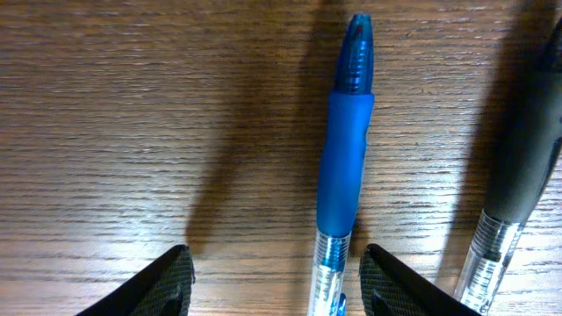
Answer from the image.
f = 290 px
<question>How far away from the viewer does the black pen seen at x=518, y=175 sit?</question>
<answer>roughly 7.4 centimeters</answer>
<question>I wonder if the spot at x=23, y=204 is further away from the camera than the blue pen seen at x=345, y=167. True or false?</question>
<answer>true</answer>
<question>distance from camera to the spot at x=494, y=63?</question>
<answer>roughly 7.2 centimeters</answer>
